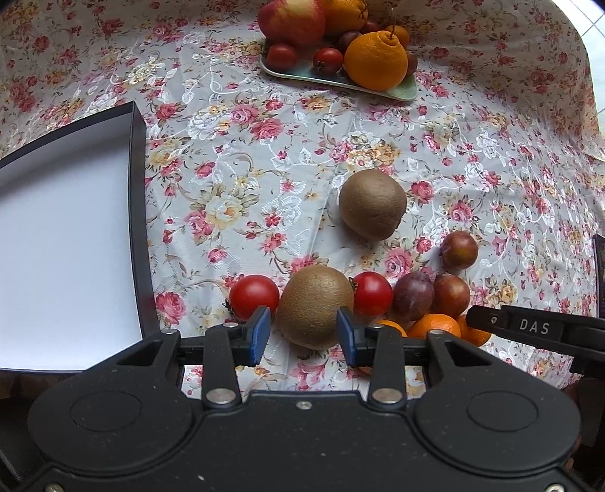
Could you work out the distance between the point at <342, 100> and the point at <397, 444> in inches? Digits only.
11.6

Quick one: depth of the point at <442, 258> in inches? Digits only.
9.5

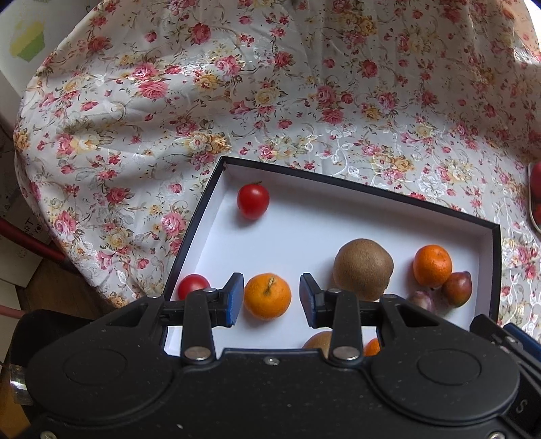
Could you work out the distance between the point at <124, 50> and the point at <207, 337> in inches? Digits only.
11.2

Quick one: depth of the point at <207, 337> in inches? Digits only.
2.6

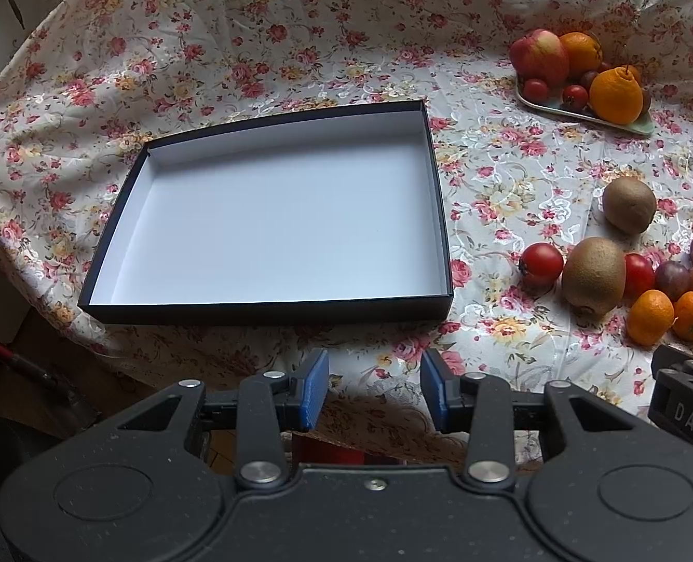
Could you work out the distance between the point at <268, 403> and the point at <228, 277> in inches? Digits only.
10.0

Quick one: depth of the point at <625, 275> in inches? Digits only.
9.3

